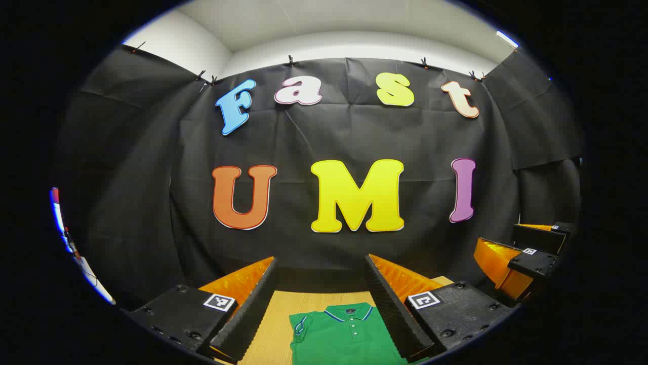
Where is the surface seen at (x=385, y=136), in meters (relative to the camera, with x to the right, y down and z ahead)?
(0.241, -0.210, 0.567)

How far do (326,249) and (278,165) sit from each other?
383mm

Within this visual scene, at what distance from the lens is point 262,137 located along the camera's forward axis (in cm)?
57.2

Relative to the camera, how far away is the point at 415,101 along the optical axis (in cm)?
56.6

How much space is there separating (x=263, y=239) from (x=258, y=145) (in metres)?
0.404

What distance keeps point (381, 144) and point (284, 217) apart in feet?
1.535

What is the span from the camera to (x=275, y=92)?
1.921 feet

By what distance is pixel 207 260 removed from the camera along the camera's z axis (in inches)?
20.84

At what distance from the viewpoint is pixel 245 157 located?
56.6cm

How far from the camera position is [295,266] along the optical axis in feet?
1.729

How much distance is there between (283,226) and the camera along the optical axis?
21.54 inches

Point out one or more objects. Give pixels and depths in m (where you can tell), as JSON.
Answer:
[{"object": "wooden table", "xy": [276, 325]}, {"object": "green polo shirt", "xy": [344, 332]}, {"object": "black cloth wall", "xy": [354, 137], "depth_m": 0.568}]

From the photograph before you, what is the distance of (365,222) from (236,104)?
0.785 m

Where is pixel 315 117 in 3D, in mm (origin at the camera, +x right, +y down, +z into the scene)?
(-28, -292, 575)

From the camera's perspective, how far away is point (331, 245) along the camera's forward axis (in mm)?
537
